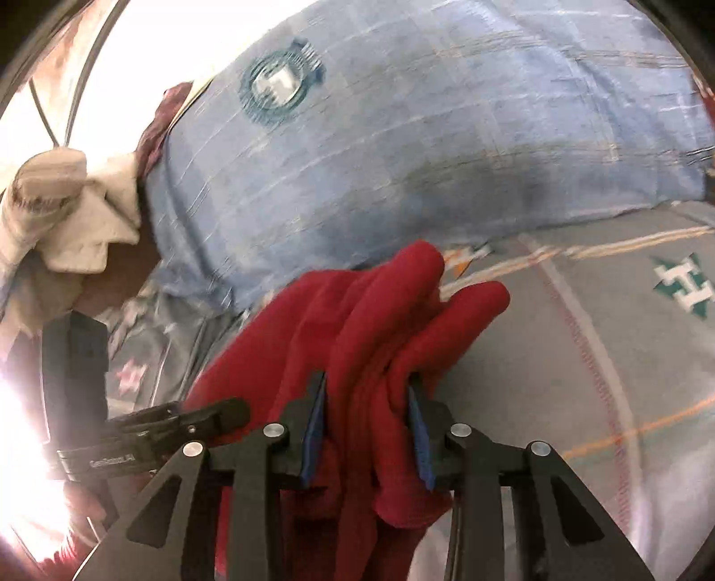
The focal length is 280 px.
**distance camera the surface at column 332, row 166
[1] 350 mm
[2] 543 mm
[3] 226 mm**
[1]

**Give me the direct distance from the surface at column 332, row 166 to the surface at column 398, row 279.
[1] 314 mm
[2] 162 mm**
[1]

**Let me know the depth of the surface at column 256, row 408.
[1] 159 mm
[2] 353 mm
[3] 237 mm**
[1]

